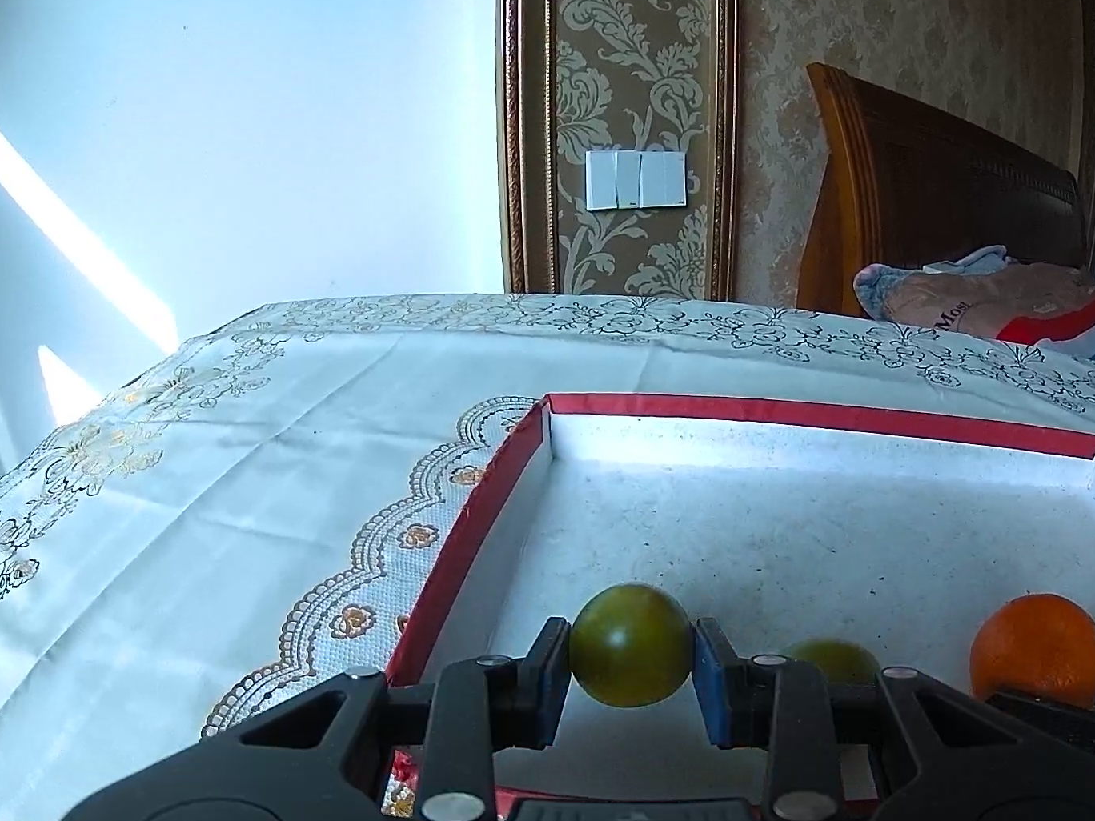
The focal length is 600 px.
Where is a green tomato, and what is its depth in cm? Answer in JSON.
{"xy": [631, 654], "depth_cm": 13.7}
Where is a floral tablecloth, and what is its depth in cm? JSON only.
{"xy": [238, 469], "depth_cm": 28.9}
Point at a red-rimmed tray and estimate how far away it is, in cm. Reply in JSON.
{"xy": [470, 549], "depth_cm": 20.0}
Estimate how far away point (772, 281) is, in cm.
113.0
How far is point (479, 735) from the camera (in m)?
0.077
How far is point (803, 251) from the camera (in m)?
1.127
